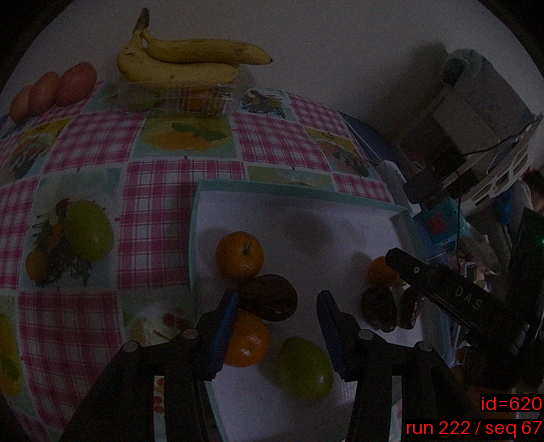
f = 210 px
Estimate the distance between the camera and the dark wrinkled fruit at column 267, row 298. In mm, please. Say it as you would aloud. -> one hundred thirty-four millimetres
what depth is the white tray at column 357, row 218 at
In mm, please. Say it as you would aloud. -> two hundred fifty-three millimetres
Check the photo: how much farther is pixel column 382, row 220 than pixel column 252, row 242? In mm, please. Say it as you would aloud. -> one hundred twenty-nine millimetres
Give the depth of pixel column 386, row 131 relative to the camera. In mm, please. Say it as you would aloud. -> five hundred ten millimetres
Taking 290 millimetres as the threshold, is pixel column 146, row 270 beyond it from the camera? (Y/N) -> N
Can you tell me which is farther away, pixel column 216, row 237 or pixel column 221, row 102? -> pixel column 221, row 102
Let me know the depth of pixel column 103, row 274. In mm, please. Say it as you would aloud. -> one hundred twenty millimetres
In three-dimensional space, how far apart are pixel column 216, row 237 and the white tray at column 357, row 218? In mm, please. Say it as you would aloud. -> one hundred seventy-eight millimetres
